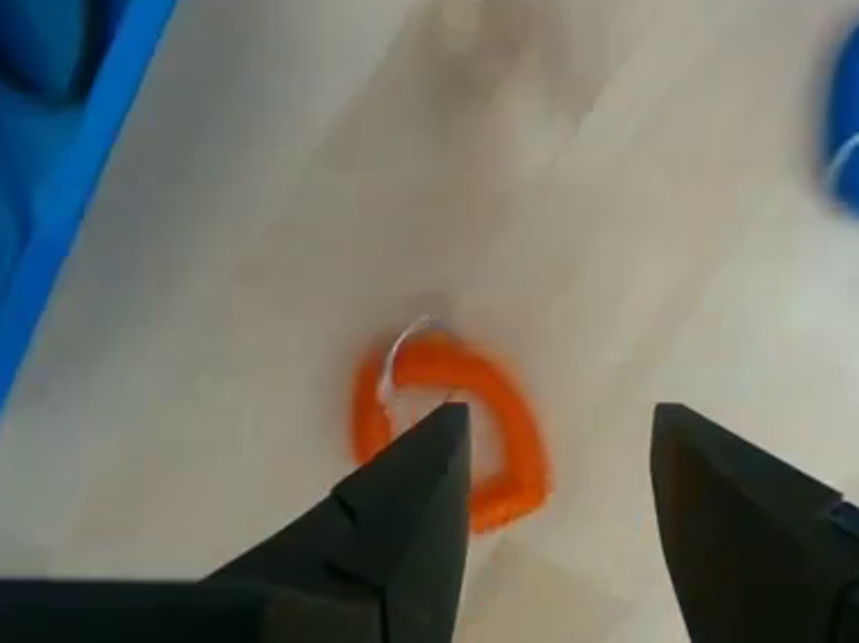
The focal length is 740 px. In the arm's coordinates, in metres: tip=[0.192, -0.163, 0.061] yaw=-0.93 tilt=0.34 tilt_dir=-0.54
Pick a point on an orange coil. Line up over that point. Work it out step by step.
Orange coil: at (435, 362)
Spot straight below the gripper: (441, 326)
Error right in the picture ≈ -0.002 m
Error up in the picture ≈ -0.008 m
Picture right, in the arm's axes = (cos(yaw), sin(yaw)) = (cos(-0.93), sin(-0.93)) = (0.598, -0.802)
Picture up, in the arm's axes = (-sin(yaw), cos(yaw)) = (0.802, 0.598)
Move = error right · picture right + error up · picture up = -0.002 · (0.598, -0.802) + (-0.008) · (0.802, 0.598) = (-0.008, -0.003) m
Target = tip + move = (0.192, -0.163) + (-0.008, -0.003) = (0.184, -0.166) m
Length of the move = √((-0.008)² + (-0.003)²) = 0.009 m
Lined up before the move (within 0.02 m)? 0.009 < 0.02, so yes
